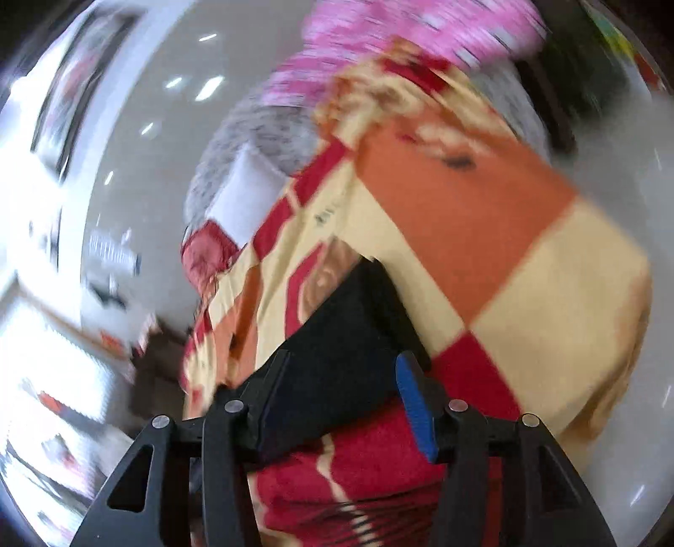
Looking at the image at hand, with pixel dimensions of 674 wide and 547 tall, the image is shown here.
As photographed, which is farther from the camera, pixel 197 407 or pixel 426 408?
pixel 197 407

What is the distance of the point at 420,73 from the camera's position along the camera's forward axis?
34.4 cm

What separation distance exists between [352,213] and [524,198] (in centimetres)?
20.8

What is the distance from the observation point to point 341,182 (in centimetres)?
35.0

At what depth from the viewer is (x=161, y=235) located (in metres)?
1.380

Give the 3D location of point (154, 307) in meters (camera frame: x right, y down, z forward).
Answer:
(-1.538, 0.156, 1.727)

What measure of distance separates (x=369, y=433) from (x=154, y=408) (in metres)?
2.049

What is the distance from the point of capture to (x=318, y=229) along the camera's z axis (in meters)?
0.366

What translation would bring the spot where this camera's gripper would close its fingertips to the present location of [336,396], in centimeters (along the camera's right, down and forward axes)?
(-0.4, 3.8, 3.9)

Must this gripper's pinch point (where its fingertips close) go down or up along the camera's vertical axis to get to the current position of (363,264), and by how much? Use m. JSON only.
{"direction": "up", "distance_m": 0.055}

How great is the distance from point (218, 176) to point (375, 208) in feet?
3.398

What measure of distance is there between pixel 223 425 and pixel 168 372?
8.836ft

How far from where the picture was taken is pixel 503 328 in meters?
0.109

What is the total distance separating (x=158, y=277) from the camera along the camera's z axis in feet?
5.149

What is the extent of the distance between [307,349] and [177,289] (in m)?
1.877

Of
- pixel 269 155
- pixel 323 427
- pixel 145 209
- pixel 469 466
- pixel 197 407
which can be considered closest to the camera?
pixel 469 466

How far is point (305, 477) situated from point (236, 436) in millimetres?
144

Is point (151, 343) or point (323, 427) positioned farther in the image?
point (151, 343)

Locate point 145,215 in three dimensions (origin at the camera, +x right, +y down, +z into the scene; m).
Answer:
(-1.263, -0.476, 1.271)

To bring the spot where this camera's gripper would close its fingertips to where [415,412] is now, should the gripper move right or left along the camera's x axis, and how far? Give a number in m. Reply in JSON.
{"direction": "right", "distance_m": 0.026}

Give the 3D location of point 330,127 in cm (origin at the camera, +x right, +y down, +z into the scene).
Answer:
(-3.1, -47.9, 66.2)

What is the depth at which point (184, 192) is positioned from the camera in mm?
1244

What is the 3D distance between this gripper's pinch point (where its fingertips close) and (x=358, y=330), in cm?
4.3

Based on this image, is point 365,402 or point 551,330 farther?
point 365,402

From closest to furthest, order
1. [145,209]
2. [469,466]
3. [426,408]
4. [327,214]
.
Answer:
[469,466]
[426,408]
[327,214]
[145,209]

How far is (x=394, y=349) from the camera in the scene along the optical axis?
0.146 metres

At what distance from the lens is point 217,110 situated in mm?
1000
